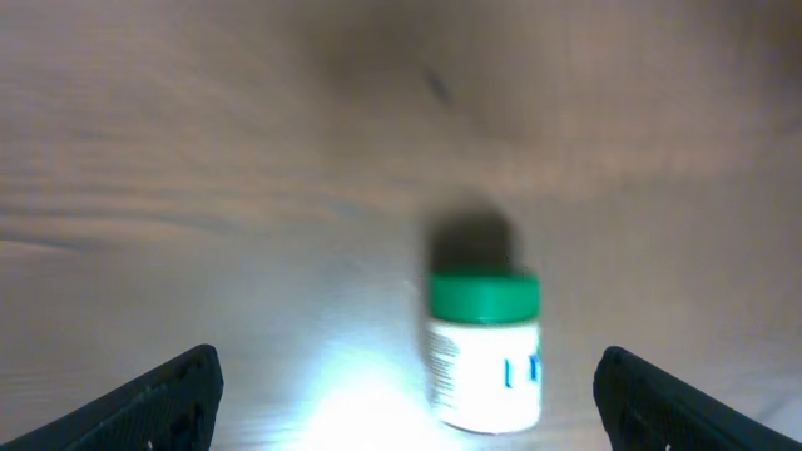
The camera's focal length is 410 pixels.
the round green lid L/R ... right
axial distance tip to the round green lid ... 3.9 inches
